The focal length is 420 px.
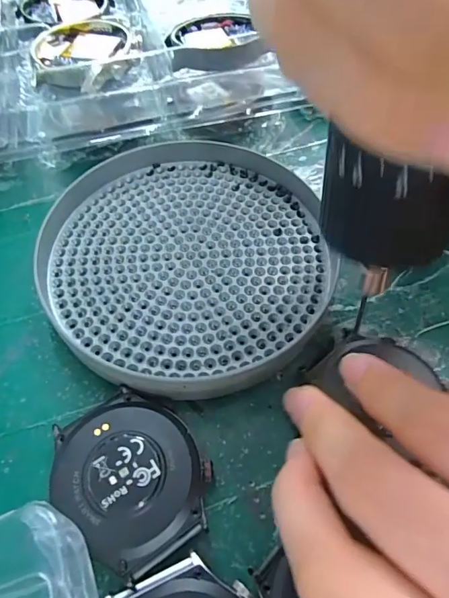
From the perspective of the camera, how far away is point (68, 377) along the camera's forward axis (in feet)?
0.49

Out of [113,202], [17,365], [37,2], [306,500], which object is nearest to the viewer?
[306,500]

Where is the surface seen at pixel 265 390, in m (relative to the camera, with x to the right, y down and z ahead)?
(0.015, 0.033, 0.150)

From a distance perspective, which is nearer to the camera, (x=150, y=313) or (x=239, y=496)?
(x=239, y=496)

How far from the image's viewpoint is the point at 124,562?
11.4 centimetres

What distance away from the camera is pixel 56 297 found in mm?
160

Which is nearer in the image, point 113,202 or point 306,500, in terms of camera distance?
point 306,500

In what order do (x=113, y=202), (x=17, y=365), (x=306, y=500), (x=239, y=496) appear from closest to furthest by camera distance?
(x=306, y=500) → (x=239, y=496) → (x=17, y=365) → (x=113, y=202)

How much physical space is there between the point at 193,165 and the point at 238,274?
0.214 ft

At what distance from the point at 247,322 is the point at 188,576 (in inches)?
3.18

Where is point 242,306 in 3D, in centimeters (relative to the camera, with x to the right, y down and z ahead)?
(0.7, 0.3, 15.9)

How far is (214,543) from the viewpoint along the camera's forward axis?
124mm

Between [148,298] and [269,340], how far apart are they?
4.9cm

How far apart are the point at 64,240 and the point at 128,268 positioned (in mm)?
31

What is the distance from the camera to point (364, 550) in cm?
8.8

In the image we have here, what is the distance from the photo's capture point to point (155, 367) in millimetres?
145

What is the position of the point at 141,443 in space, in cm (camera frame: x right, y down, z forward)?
(-2.5, 4.4, 12.9)

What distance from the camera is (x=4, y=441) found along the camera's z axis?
0.14 metres

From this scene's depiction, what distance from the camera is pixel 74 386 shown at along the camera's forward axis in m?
0.15

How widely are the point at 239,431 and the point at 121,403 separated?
0.133 feet

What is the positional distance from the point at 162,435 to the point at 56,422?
0.04 metres

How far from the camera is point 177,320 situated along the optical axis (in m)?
0.16

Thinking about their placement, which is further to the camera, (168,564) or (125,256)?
(125,256)
